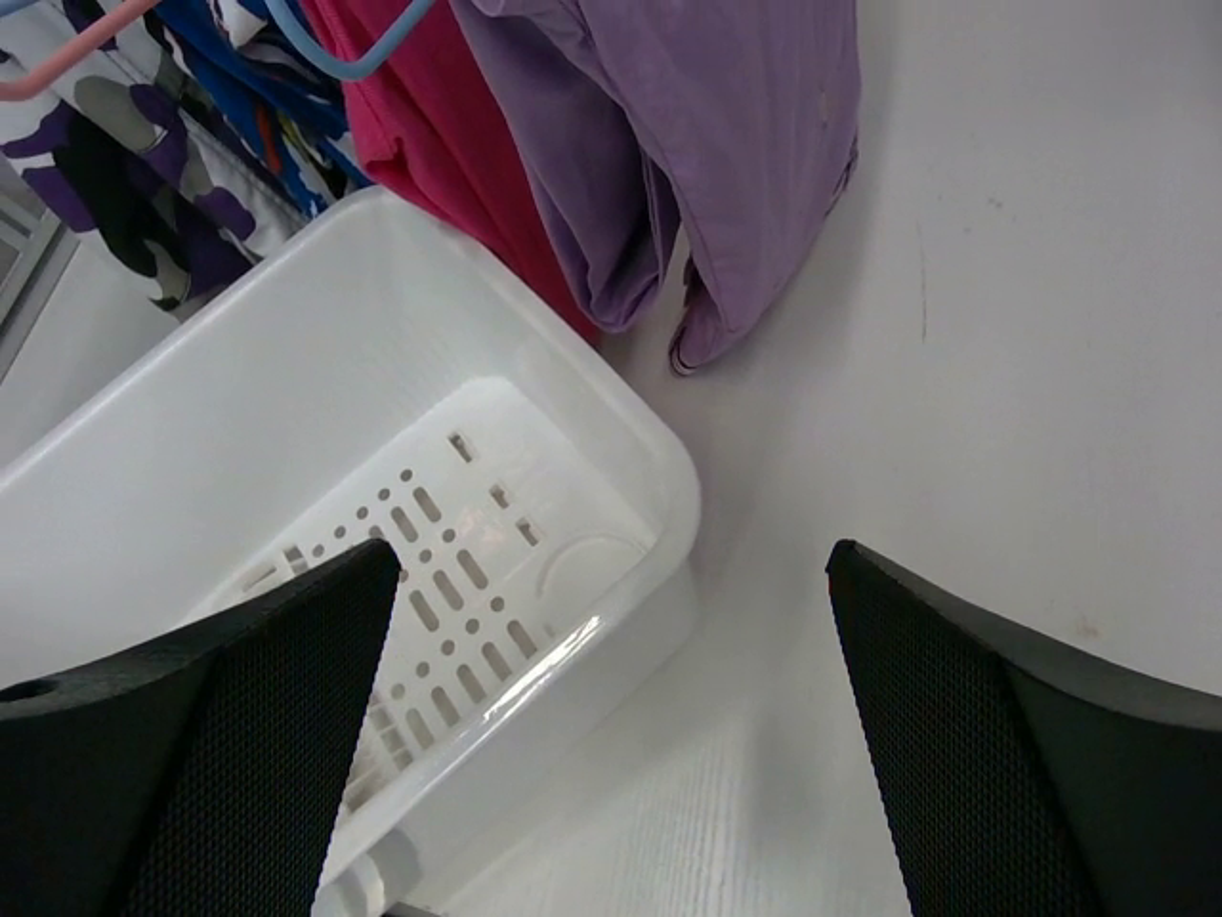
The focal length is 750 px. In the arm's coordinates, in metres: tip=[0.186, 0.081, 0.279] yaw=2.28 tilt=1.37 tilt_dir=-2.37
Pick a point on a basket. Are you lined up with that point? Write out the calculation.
Basket: at (379, 386)
Going straight down, the gripper lands at: (771, 726)
Offset right in the image ≈ -0.211 m
Offset up in the image ≈ 0.198 m
Image right, in the arm's axes = (cos(yaw), sin(yaw)) = (cos(2.28), sin(2.28)) = (-0.651, 0.759)
Image up, in the arm's axes = (-sin(yaw), cos(yaw)) = (-0.759, -0.651)
Move = offset right · image right + offset up · image up = -0.211 · (-0.651, 0.759) + 0.198 · (-0.759, -0.651) = (-0.013, -0.289) m
Goal = tip + move = (0.186, 0.081) + (-0.013, -0.289) = (0.173, -0.208) m
Distance to move = √((-0.013)² + (-0.289)²) = 0.289 m
Lined up (within 0.02 m)? 0.289 ≥ 0.02, so no
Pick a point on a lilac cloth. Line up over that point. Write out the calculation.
Lilac cloth: at (655, 113)
Going straight down, the gripper lands at: (771, 726)
Offset right in the image ≈ 0.007 m (measured in the arm's xy plane; from this camera angle, the point appears left of the landing spot)
Offset up in the image ≈ 0.154 m
Image right, in the arm's axes = (cos(yaw), sin(yaw)) = (cos(2.28), sin(2.28)) = (-0.651, 0.759)
Image up, in the arm's axes = (-sin(yaw), cos(yaw)) = (-0.759, -0.651)
Move = offset right · image right + offset up · image up = 0.007 · (-0.651, 0.759) + 0.154 · (-0.759, -0.651) = (-0.121, -0.095) m
Goal = tip + move = (0.186, 0.081) + (-0.121, -0.095) = (0.065, -0.014) m
Distance to move = √((-0.121)² + (-0.095)²) = 0.154 m
Lined up before moving (within 0.02 m)? 0.154 ≥ 0.02, so no
